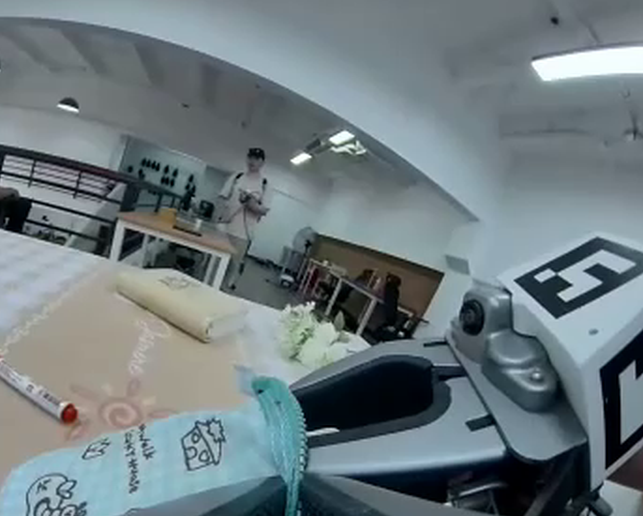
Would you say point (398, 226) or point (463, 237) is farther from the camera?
Point (398, 226)

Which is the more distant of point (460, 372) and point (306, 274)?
Point (306, 274)

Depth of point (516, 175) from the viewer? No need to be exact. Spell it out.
Three hundred fifty-eight centimetres

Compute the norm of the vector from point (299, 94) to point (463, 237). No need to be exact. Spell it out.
Two hundred sixty-nine centimetres

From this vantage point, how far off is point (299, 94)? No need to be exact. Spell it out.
Two hundred sixty-five centimetres

